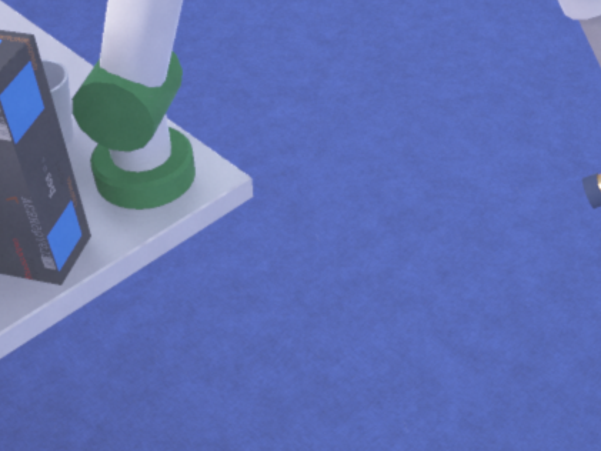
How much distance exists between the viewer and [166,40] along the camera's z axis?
68.9cm

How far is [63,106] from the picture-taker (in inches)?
32.85

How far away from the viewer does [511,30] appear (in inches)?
109.75

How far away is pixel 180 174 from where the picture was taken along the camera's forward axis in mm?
788

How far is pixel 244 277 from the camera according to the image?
198.2cm

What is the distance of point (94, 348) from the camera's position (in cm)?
183.2
